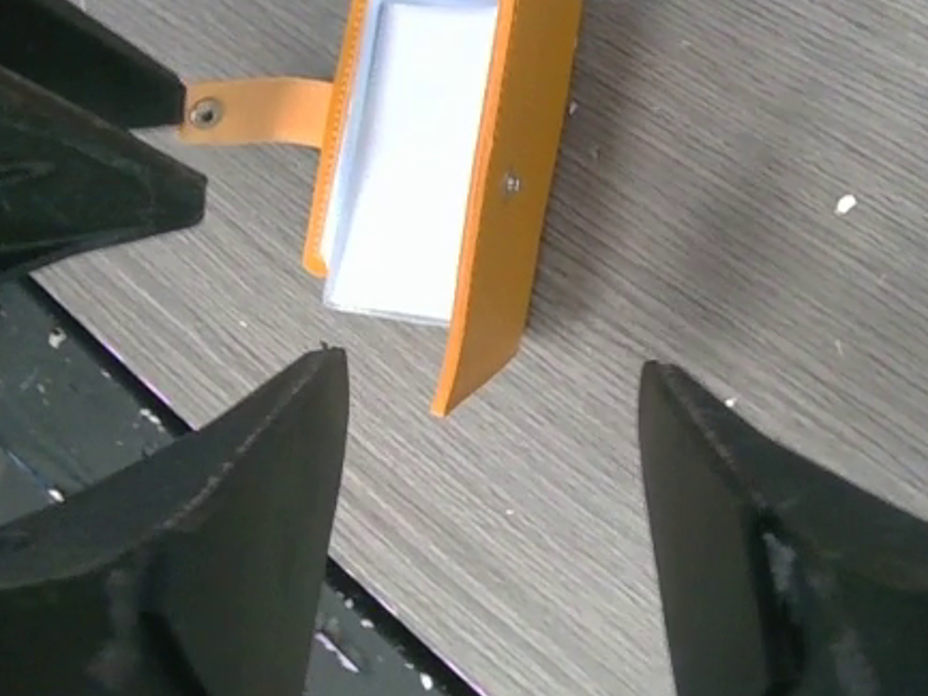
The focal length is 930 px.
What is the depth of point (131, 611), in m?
0.067
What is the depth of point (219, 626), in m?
0.087
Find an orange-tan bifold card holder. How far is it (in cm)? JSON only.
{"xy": [431, 120], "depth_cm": 26.4}
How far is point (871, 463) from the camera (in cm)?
24.3
